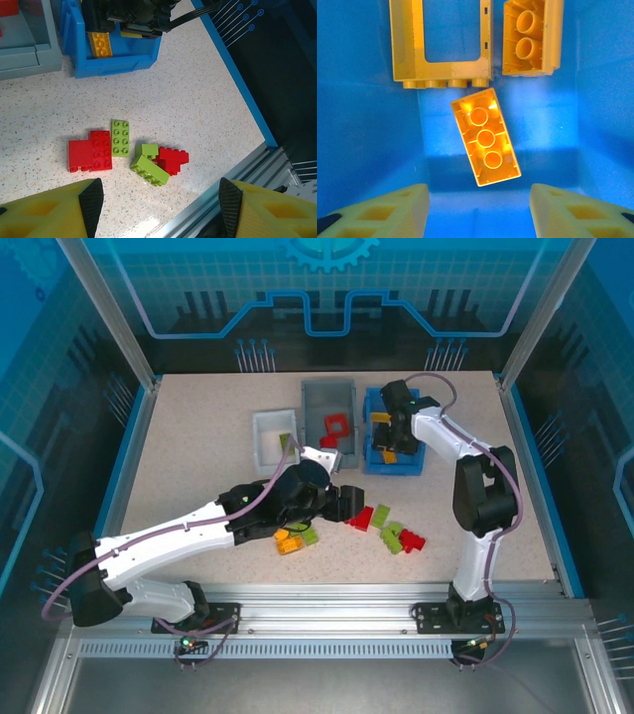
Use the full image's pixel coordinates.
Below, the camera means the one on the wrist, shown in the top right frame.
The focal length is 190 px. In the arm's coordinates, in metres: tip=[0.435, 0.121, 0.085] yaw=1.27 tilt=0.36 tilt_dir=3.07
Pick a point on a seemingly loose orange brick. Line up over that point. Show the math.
Seemingly loose orange brick: at (485, 144)
Spot straight below the gripper: (484, 163)
Offset right in the image ≈ 0.001 m
Offset up in the image ≈ 0.014 m
Image right, in the arm's axes = (cos(yaw), sin(yaw)) = (cos(1.27), sin(1.27)) = (0.296, 0.955)
Image up, in the arm's axes = (-sin(yaw), cos(yaw)) = (-0.955, 0.296)
Move = offset right · image right + offset up · image up = 0.001 · (0.296, 0.955) + 0.014 · (-0.955, 0.296) = (-0.013, 0.005) m
Target = tip + move = (0.435, 0.121) + (-0.013, 0.005) = (0.422, 0.126) m
Distance to move = √((-0.013)² + 0.005²) = 0.014 m
Lined up before moving (within 0.02 m)? 0.014 < 0.02, so yes
